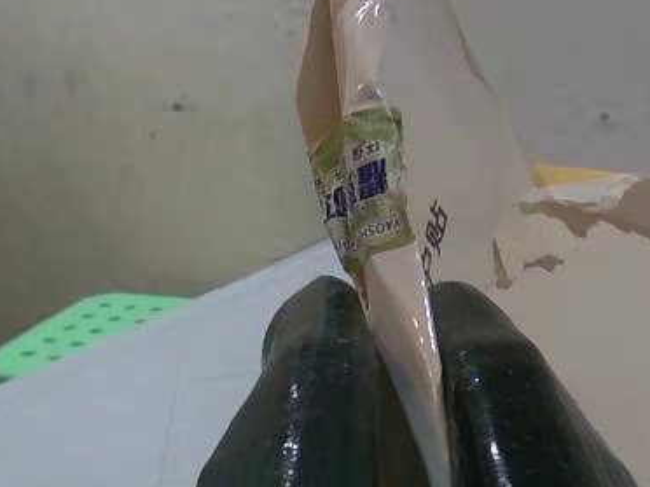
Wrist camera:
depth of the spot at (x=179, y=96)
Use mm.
Approximately 977 mm
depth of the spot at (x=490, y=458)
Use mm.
Approximately 62 mm
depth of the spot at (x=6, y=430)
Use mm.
Approximately 388 mm
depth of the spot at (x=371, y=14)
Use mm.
Approximately 105 mm
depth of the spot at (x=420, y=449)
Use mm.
Approximately 73 mm
